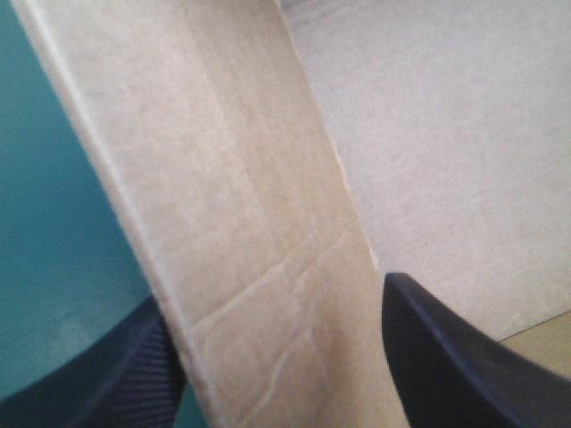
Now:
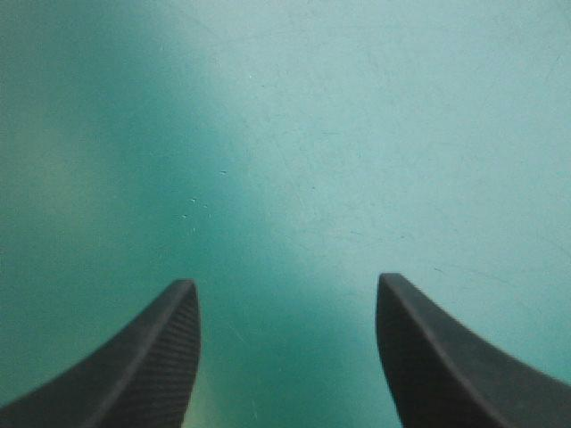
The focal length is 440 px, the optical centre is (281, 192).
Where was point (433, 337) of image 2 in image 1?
on the gripper
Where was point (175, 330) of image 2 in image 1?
on the gripper
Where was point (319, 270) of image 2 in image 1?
out of view
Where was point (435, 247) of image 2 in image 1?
out of view
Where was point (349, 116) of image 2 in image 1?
out of view
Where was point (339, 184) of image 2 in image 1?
out of view
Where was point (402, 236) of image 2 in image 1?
out of view
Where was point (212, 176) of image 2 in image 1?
out of view
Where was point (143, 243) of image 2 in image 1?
out of view
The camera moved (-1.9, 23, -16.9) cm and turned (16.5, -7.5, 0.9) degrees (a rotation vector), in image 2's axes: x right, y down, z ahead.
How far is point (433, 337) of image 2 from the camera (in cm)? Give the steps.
In image 1: it moves with the camera, so can't triangulate
Depth ≈ 8.3 cm
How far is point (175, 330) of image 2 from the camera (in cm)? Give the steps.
In image 1: it moves with the camera, so can't triangulate
Depth ≈ 9.8 cm
